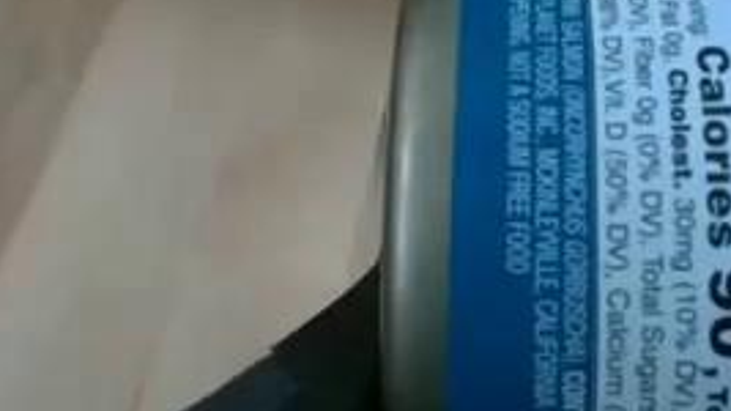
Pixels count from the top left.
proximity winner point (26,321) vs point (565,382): point (565,382)
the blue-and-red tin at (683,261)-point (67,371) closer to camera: blue-and-red tin at (683,261)
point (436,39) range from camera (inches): 3.0
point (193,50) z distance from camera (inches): 11.4
